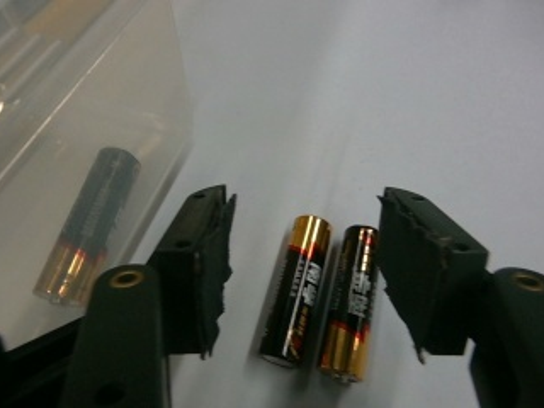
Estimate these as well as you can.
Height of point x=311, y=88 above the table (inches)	0.0
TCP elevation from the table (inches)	1.0
